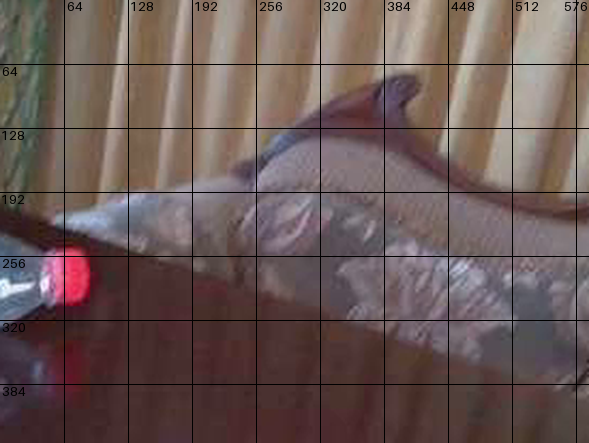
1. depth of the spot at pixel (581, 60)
Depth: 212 cm.
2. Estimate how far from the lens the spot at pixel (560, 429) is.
47 cm or so.
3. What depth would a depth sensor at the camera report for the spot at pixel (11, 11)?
The spot at pixel (11, 11) sits about 198 cm away.
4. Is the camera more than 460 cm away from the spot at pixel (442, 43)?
No
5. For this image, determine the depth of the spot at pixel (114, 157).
Roughly 266 cm.
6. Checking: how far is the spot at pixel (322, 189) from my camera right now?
Roughly 163 cm from the viewpoint.
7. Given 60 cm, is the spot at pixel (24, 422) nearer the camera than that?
Yes
